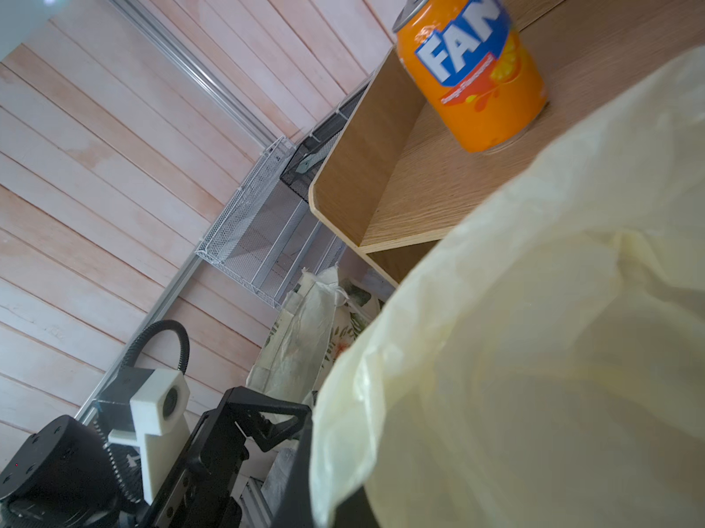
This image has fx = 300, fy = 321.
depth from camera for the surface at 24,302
52 cm, roughly.
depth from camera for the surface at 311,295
60 cm, roughly.
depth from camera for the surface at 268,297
76 cm, roughly.
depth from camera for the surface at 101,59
60 cm, roughly.
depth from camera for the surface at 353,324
46 cm, roughly.
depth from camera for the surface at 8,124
51 cm, roughly.
